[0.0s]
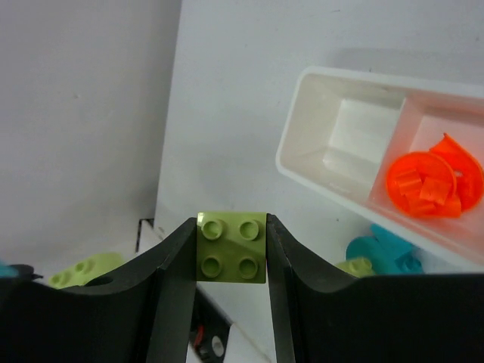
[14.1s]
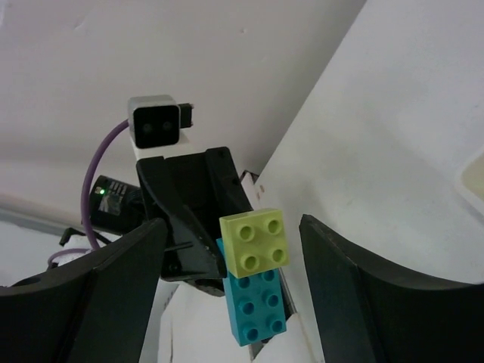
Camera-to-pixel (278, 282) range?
17.7cm
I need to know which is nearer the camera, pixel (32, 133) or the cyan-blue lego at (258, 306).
the cyan-blue lego at (258, 306)
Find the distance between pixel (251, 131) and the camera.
71.1cm
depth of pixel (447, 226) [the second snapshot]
26.9cm
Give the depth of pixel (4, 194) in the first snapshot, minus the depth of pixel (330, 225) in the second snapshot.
14.9cm
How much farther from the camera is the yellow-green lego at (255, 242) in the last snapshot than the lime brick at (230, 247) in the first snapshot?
2.7cm
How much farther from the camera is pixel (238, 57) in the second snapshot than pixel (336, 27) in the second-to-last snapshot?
31.0cm
